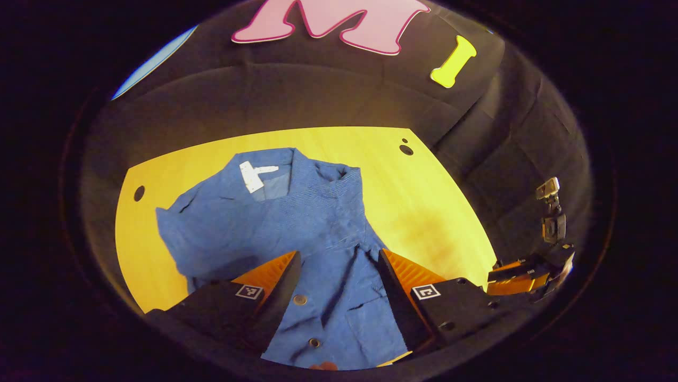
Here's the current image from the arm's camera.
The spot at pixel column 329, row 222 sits 33 cm from the camera.
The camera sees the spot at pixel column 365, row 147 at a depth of 47 cm.
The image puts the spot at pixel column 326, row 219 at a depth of 33 cm.
